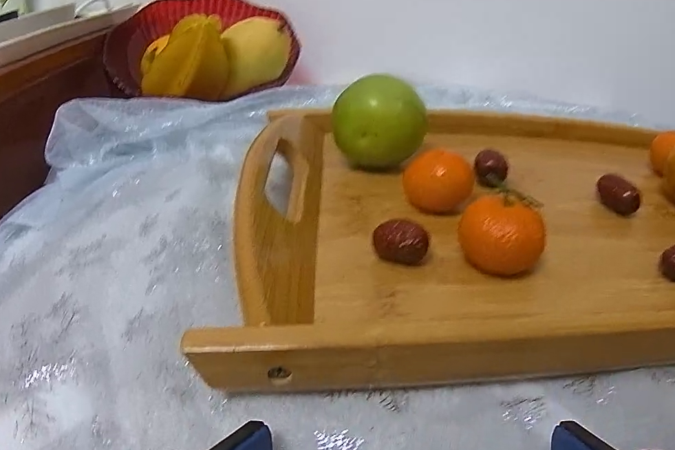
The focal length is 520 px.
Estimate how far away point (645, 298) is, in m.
0.23
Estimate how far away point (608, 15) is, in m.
0.60
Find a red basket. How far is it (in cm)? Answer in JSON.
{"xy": [125, 45], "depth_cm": 44.6}
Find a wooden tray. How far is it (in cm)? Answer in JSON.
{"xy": [603, 290], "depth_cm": 23.0}
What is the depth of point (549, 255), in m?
0.25
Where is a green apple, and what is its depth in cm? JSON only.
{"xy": [381, 122], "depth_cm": 28.3}
